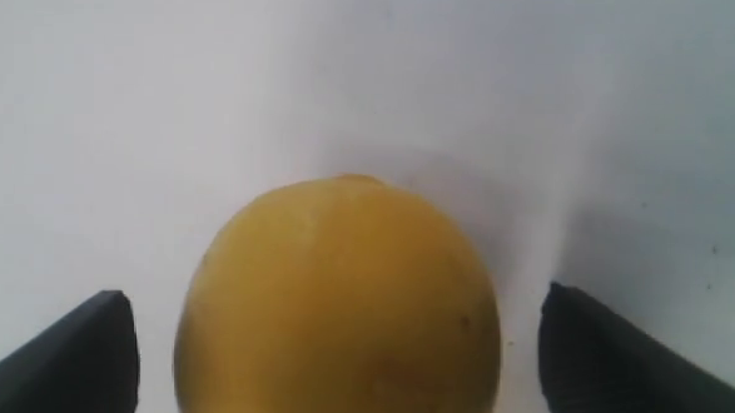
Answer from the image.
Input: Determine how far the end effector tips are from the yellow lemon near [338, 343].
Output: 0.023 m.
